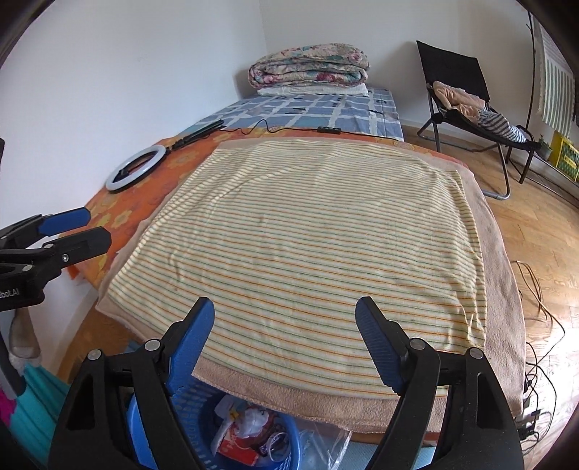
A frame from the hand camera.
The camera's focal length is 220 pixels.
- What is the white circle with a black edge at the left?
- It looks like a ring light.
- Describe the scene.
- A room with white walls and a wooden floor has a large cloth spread out in the middle. Behind it are a bed with folded bedding and a black chair, and a blue bin of assorted items sits below. Black gripper jaws with blue pads reach in from the edges.
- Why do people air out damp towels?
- Airing them helps them dry and keeps them from smelling musty.
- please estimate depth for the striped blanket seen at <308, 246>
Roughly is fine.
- 29 centimeters
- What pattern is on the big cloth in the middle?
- Thin stripes on cream
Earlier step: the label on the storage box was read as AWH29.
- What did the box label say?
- The box label said AWH29.
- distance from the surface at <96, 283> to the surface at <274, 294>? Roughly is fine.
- 35 centimeters
